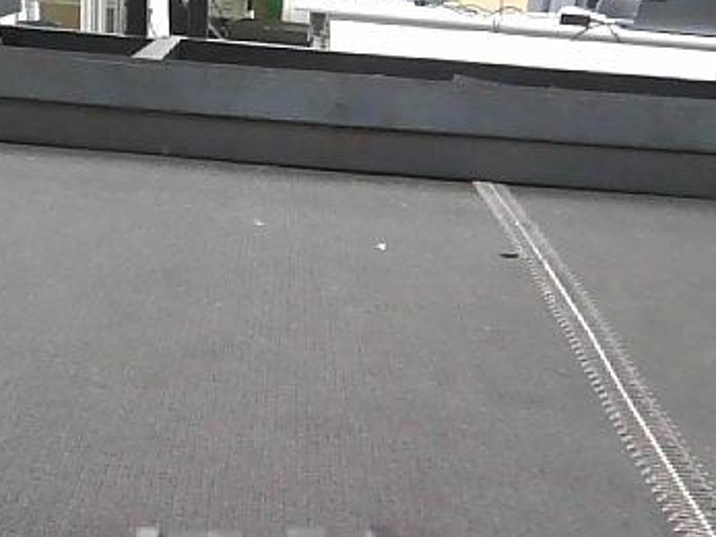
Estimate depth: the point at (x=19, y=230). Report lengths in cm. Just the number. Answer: 68.2
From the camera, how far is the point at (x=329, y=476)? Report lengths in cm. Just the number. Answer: 43.0
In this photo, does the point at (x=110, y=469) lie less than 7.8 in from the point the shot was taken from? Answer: no
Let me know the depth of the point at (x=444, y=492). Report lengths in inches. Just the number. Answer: 16.8
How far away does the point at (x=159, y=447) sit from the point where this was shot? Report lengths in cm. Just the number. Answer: 43.5
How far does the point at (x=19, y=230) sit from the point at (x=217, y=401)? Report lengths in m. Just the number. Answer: 0.274
